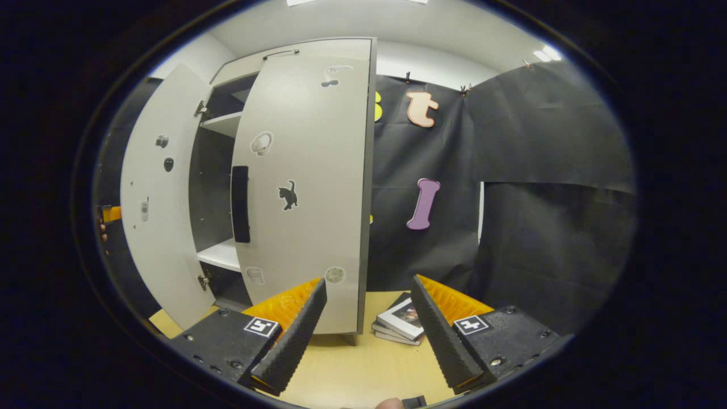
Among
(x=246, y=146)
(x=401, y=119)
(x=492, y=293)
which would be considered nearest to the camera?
(x=246, y=146)

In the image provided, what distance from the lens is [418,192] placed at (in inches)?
35.31

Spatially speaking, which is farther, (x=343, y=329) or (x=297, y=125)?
(x=343, y=329)

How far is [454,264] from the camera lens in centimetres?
90.4

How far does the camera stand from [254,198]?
0.319m

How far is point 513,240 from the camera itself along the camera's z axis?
57.7 centimetres

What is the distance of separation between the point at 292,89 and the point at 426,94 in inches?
36.19

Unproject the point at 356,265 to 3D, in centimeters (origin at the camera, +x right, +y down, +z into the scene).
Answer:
(-1.5, 13.7, 36.5)

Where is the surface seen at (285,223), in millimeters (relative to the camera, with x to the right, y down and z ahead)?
(-155, 34, 335)

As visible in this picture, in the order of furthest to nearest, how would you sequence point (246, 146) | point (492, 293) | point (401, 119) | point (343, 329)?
1. point (401, 119)
2. point (492, 293)
3. point (343, 329)
4. point (246, 146)

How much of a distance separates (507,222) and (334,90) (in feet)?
2.797

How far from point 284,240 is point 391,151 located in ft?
2.374

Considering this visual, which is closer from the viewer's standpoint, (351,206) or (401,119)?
(351,206)

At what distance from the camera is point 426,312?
96 mm

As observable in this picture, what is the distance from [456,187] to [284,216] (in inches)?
34.81

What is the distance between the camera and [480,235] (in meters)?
0.846

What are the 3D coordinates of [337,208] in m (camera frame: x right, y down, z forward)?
(-0.051, 0.001, 0.345)

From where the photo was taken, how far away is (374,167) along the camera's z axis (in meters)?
0.868

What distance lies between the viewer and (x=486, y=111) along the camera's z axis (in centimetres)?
67.4

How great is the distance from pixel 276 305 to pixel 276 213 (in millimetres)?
270

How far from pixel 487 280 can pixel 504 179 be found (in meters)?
0.570

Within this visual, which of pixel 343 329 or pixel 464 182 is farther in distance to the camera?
pixel 464 182

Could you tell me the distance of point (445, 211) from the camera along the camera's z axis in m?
0.907
